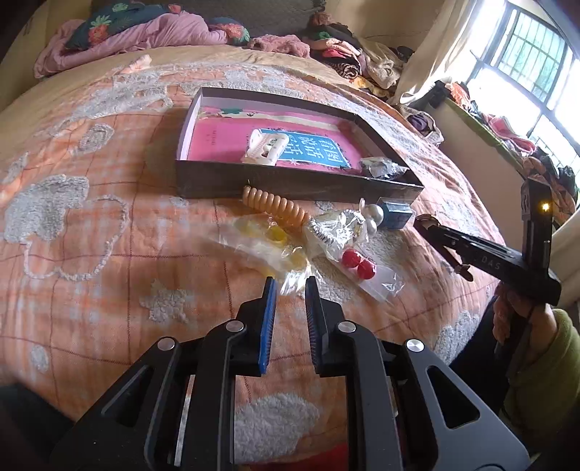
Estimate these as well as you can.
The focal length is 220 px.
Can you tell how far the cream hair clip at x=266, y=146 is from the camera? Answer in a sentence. The cream hair clip at x=266, y=146 sits 8.8 in from the camera.
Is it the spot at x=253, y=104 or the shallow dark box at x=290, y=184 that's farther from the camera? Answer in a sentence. Between the shallow dark box at x=290, y=184 and the spot at x=253, y=104, the one that lies farther from the camera is the spot at x=253, y=104.
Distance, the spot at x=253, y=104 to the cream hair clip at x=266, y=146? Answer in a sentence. As the crow flies, the spot at x=253, y=104 to the cream hair clip at x=266, y=146 is 6.8 in.
